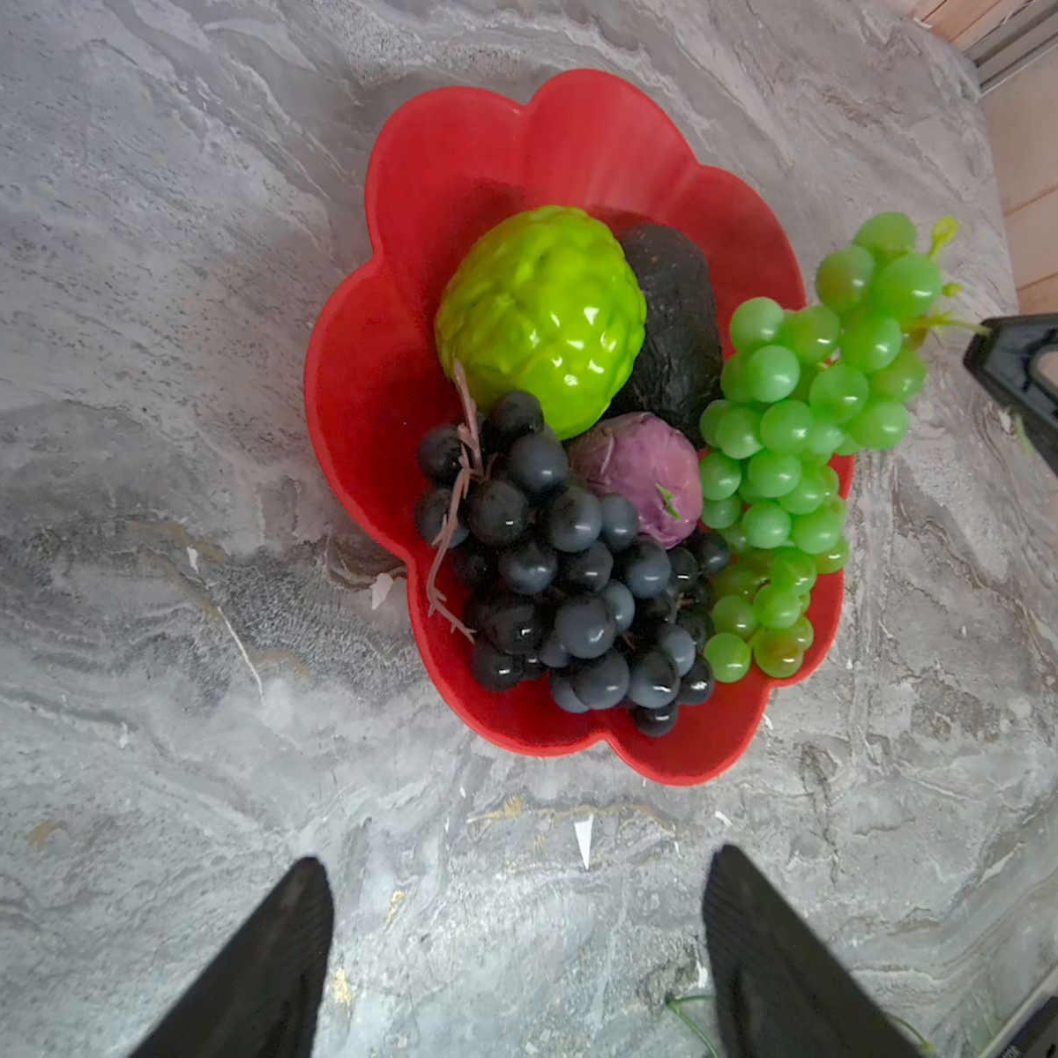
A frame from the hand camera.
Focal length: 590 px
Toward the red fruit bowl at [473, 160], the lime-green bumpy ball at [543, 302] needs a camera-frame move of 2 centimetres left, 6 centimetres up and 3 centimetres forward.
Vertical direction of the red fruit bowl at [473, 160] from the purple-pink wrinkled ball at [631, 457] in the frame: up
